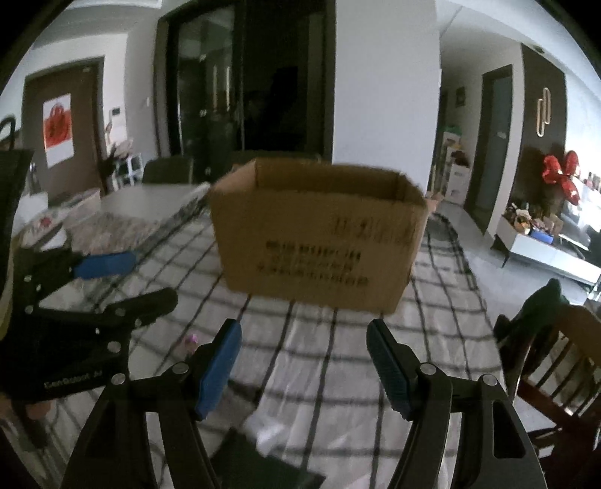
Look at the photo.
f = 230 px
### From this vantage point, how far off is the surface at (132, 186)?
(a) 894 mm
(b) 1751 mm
a

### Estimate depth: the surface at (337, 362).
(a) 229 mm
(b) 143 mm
a

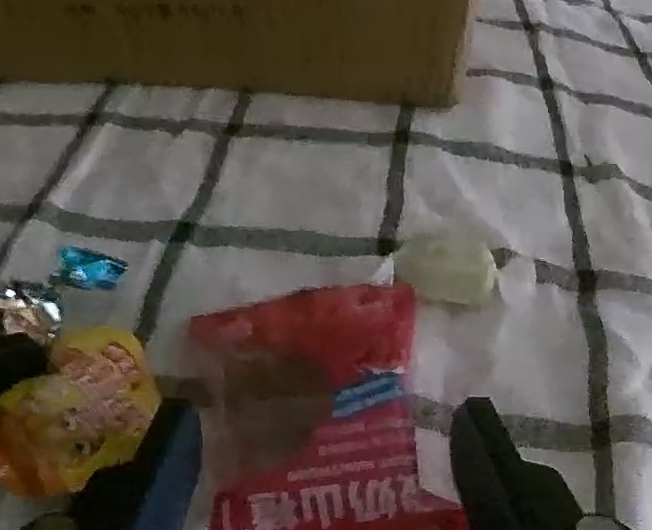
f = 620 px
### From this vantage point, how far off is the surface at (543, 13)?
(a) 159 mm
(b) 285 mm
b

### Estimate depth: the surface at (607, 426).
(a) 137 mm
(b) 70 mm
a

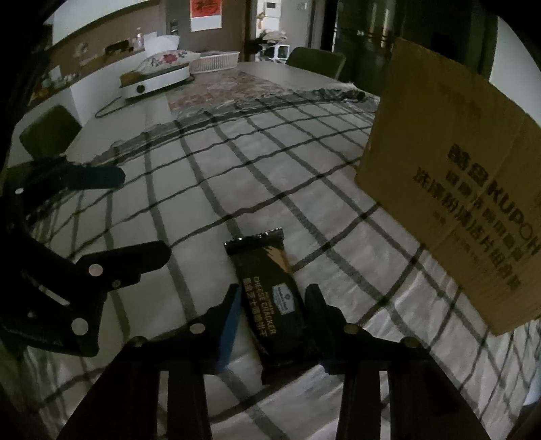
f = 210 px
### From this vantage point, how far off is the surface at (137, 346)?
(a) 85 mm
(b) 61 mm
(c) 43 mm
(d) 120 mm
b

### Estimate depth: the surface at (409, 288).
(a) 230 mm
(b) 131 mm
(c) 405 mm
b

